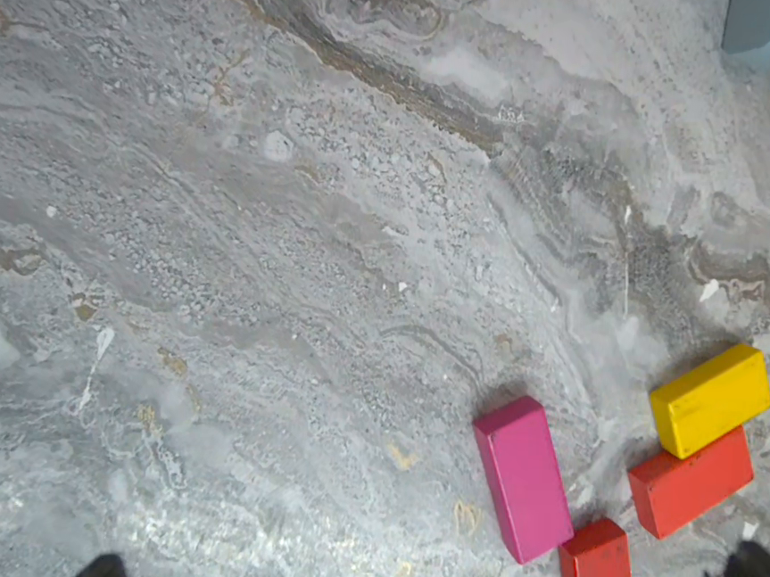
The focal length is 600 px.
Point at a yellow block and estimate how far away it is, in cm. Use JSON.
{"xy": [719, 396], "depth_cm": 28.0}
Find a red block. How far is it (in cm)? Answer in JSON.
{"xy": [594, 556], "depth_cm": 26.6}
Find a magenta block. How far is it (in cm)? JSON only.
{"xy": [517, 449], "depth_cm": 24.7}
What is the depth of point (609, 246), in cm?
26.9
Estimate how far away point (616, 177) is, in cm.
26.7
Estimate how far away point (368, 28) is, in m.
0.225
